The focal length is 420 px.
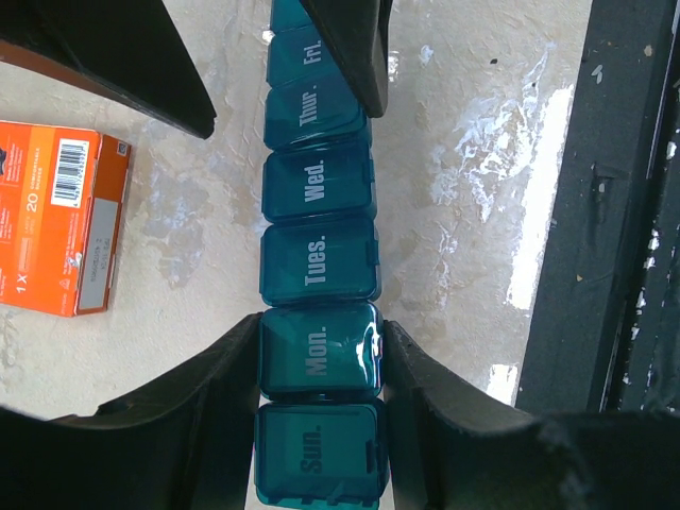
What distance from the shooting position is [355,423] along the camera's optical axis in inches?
4.49

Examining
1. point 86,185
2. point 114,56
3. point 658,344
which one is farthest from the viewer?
point 86,185

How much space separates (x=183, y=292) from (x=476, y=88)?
0.185 meters

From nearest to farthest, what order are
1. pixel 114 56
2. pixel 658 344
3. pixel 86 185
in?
1. pixel 114 56
2. pixel 658 344
3. pixel 86 185

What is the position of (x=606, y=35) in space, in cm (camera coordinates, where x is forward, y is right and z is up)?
(19.6, 12.4, 10.7)

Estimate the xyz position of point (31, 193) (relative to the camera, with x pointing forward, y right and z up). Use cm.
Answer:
(21.9, -16.8, 3.4)

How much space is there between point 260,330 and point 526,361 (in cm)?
12.9

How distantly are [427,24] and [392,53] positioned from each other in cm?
2.2

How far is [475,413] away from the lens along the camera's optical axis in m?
0.069

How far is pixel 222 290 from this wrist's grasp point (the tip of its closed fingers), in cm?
9.5

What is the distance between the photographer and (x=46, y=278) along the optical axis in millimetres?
216

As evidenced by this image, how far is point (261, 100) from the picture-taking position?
8.65 inches

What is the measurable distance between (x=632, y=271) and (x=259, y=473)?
0.582 feet

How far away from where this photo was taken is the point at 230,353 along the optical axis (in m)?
0.105

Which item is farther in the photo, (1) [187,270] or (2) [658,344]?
(1) [187,270]

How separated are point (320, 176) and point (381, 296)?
8.4cm

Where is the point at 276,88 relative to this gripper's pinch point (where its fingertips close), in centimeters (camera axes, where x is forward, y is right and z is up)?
(0.8, -1.8, 8.9)

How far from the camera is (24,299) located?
21.9 centimetres

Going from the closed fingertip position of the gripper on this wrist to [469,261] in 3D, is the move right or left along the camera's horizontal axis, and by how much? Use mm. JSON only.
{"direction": "right", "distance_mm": 67}

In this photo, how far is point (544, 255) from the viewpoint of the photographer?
19.3 centimetres

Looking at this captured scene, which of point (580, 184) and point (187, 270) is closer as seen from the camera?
point (580, 184)

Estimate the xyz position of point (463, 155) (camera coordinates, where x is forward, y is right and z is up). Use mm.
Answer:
(199, 56, 49)

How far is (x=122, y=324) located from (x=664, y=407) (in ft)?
0.894

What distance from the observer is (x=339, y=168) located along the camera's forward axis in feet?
0.458

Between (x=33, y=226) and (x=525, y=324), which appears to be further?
(x=33, y=226)

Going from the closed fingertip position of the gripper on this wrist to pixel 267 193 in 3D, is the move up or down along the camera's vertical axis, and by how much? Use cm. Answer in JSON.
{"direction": "up", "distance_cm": 4.7}

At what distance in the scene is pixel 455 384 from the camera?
0.087m
